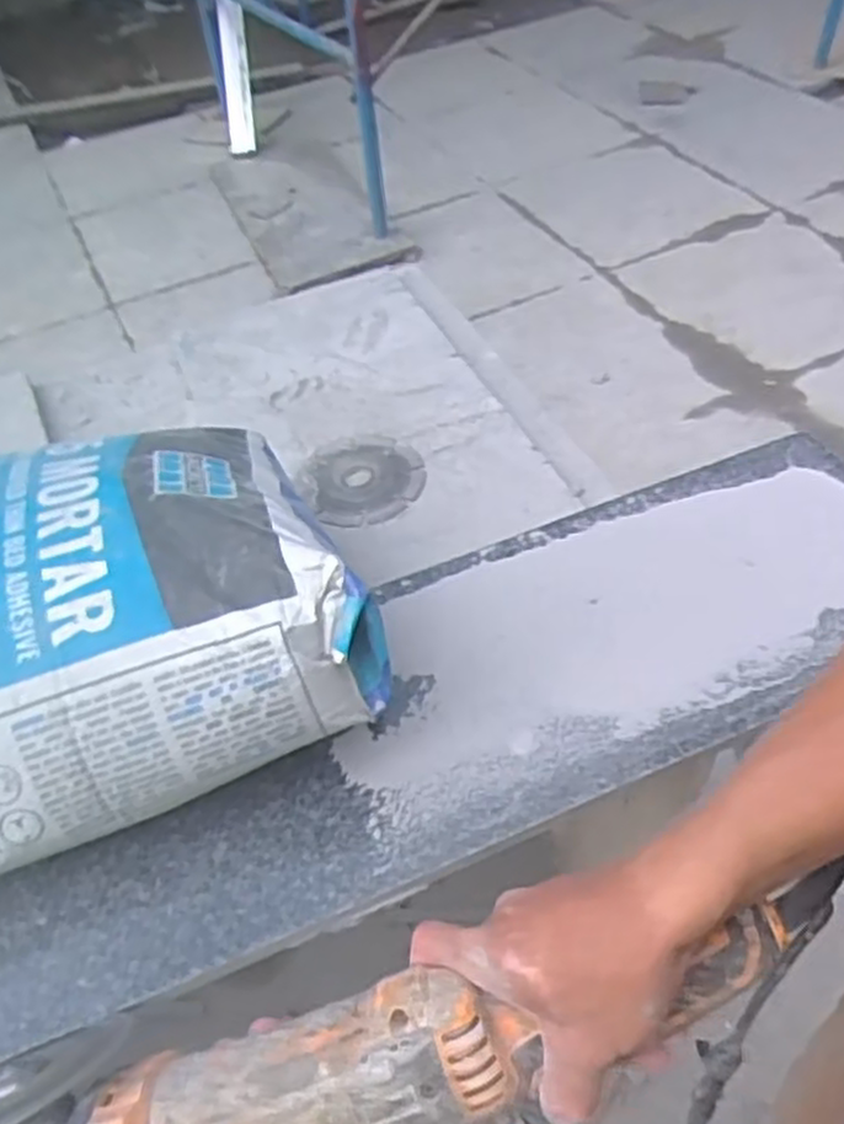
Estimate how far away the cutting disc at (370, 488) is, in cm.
72.3
